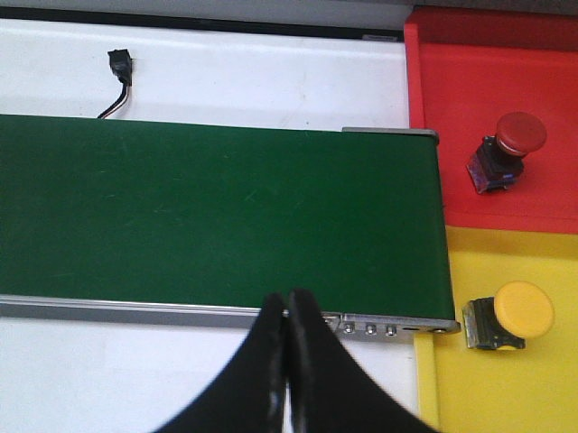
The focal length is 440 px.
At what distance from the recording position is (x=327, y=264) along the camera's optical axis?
31.4 centimetres

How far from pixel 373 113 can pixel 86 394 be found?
360mm

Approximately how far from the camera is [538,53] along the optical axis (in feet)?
1.612

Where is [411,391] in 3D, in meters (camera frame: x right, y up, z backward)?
(0.096, -0.141, -0.342)

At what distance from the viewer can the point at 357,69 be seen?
1.590ft

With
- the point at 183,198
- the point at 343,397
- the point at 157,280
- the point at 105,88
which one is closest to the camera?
the point at 343,397

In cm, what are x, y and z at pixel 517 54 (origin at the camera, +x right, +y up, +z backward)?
(25.4, 16.6, -49.1)

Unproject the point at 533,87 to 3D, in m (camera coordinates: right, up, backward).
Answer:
(0.261, 0.125, -0.473)

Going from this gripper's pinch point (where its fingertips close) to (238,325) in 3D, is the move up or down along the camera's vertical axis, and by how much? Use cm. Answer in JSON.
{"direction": "down", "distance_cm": 6.0}

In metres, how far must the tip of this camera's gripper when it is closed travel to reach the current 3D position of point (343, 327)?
0.201

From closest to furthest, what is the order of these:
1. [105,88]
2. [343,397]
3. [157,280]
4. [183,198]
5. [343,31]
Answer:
[343,397] < [157,280] < [183,198] < [105,88] < [343,31]

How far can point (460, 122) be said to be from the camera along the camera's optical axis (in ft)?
1.489

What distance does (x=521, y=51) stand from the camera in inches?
19.38

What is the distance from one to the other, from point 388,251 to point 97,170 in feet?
0.750

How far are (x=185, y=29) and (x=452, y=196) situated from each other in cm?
34.2

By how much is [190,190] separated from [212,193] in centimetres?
1.7

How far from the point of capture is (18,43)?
0.495 metres

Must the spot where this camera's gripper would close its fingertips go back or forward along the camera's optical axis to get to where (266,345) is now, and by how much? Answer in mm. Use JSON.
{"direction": "back", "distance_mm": 31}

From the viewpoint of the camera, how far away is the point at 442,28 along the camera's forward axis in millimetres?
477

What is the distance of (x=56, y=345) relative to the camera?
356mm

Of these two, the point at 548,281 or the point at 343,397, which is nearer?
the point at 343,397

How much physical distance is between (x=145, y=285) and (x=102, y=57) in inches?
11.80

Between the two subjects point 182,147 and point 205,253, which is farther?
point 182,147

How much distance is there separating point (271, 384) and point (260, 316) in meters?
0.026

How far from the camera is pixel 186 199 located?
335mm

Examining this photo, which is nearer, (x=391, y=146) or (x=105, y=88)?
(x=391, y=146)

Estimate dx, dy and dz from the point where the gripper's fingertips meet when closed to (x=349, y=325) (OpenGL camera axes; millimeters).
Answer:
(41, -49, -187)
